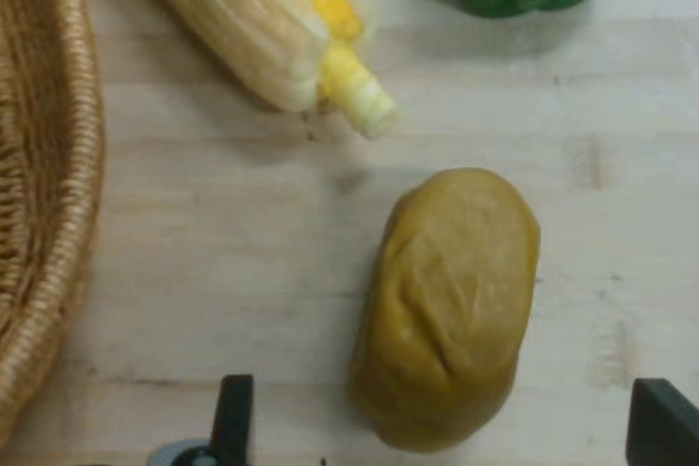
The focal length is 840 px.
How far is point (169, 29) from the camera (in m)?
0.341
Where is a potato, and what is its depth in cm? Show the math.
Location: (449, 299)
Edges: (413, 450), (482, 168)
Size in pixels = √((482 - 413)² + (450 - 168)²) = 290 px
Real size ≈ 8.8 cm
Distance from the camera = focal length × real size / size in pixels = 840 × 8.8 / 290 = 25.5 cm
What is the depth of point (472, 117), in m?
0.318
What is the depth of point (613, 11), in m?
0.327
